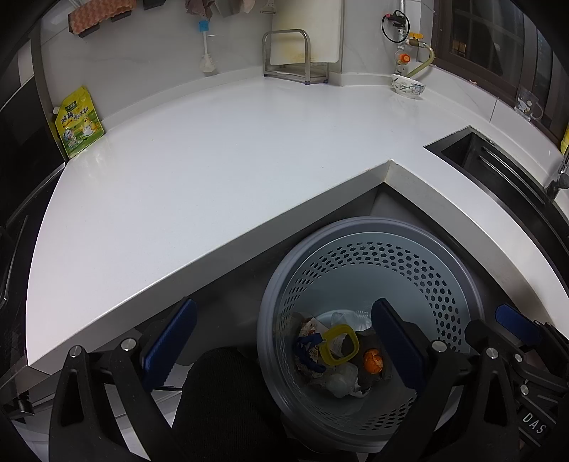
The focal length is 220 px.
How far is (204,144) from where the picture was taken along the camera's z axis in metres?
0.259

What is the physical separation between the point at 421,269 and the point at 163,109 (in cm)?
65.0

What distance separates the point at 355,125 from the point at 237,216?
0.812 feet

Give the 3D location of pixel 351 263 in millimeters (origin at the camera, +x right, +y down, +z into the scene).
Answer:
(101, 38, 315)

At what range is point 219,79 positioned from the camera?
1.702 feet

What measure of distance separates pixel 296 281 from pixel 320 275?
66 mm

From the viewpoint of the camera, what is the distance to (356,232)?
259mm

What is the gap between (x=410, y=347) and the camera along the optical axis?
71 mm

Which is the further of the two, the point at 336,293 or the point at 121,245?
the point at 336,293

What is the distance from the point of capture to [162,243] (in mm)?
157

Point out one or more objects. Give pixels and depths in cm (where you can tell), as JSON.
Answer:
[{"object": "brush", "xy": [206, 49]}, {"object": "patterned bowl", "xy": [407, 85], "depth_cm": 44.3}, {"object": "metal rack", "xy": [294, 57], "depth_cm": 45.3}, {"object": "dark-framed window", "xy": [498, 36]}, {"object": "L-shaped countertop", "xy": [213, 160], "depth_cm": 23.1}]

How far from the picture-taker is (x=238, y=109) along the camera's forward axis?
1.136ft

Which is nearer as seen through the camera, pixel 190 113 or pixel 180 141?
pixel 180 141

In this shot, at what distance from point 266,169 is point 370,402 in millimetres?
398

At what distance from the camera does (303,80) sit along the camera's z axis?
0.483 metres

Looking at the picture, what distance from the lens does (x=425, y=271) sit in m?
0.262

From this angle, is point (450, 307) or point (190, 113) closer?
point (450, 307)

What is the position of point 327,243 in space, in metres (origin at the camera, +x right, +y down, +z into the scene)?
(0.051, 0.006, 0.254)
